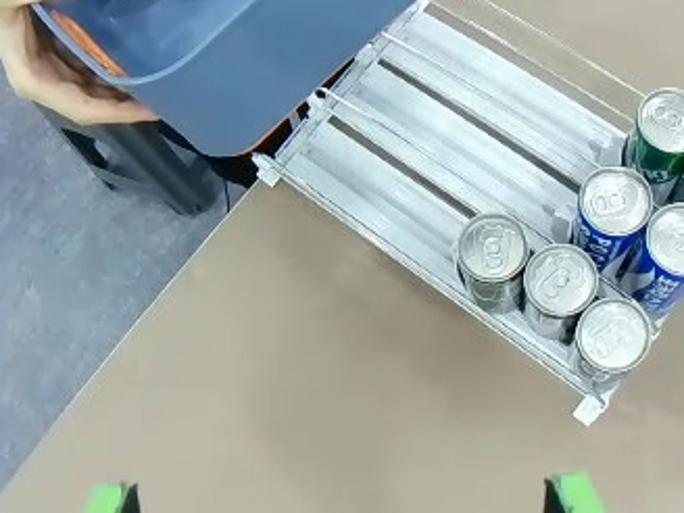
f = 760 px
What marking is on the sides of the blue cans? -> White lettering
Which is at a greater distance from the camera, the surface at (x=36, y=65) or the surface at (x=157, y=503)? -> the surface at (x=157, y=503)
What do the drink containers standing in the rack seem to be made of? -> They seem to be made of metal.
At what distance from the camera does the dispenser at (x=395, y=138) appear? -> approximately 68.9 cm
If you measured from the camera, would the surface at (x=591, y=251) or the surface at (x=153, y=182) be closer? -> the surface at (x=591, y=251)
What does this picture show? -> A rack with rows holding several drink cans sits on a brownish tabletop, while a person's hand holds a blue-grey bin near its other end.
